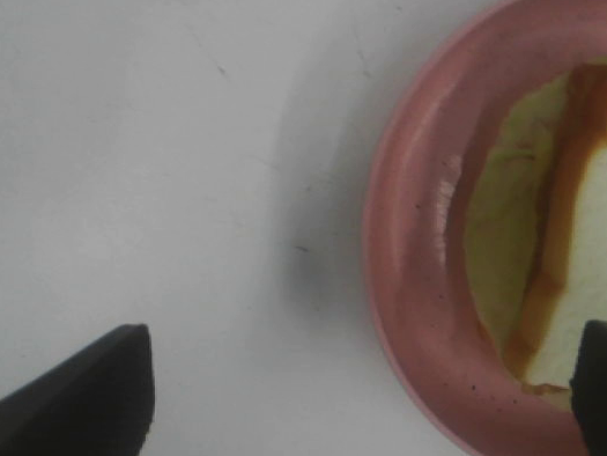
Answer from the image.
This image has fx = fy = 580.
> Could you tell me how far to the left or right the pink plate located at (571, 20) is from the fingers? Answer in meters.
right: 0.09
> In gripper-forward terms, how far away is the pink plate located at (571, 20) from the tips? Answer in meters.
0.15
